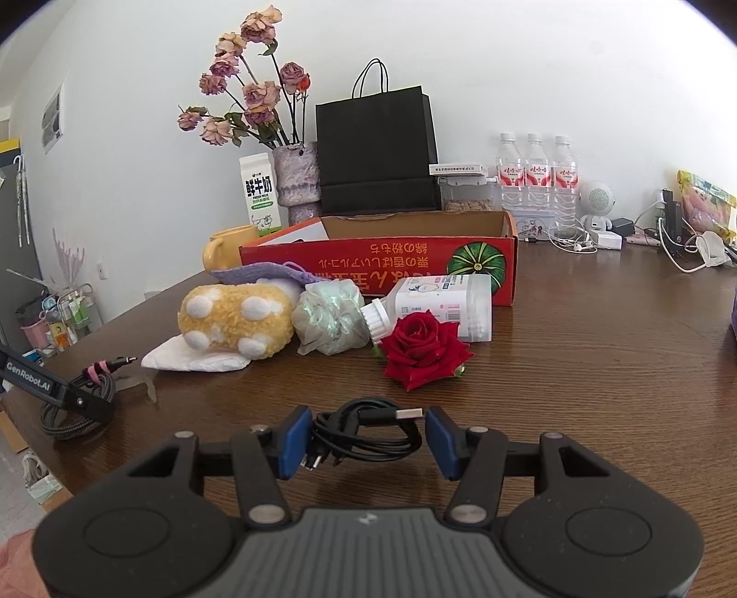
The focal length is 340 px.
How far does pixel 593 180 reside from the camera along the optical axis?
24.53 inches

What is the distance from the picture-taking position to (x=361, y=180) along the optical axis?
0.71 metres

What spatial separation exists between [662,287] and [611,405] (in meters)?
0.32

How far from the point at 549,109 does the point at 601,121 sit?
0.13 meters

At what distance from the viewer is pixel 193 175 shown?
3.205ft

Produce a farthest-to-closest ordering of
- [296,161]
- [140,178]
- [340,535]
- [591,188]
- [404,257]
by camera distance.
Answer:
[140,178]
[296,161]
[591,188]
[404,257]
[340,535]

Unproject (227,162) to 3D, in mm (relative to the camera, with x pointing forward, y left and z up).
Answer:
(922, 423, 420)

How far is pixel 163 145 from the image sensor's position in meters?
0.98

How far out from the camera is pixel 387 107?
0.64 metres

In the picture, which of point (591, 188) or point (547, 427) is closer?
point (547, 427)

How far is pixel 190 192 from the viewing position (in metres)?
1.00

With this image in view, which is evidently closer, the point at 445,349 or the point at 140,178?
the point at 445,349

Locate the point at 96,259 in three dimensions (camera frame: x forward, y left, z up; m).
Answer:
(1.335, 1.378, 0.242)

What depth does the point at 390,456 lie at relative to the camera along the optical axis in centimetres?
12.8

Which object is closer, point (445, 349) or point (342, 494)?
point (342, 494)

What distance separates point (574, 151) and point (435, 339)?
0.69m

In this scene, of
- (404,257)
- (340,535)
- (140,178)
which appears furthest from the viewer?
(140,178)

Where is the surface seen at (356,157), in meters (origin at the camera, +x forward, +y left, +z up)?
(0.698, 0.027, 0.306)

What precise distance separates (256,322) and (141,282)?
4.388ft

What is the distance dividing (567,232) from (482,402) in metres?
0.59

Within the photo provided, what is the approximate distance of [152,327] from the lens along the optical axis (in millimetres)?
392

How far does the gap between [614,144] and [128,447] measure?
0.95 metres

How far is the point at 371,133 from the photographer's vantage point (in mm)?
670
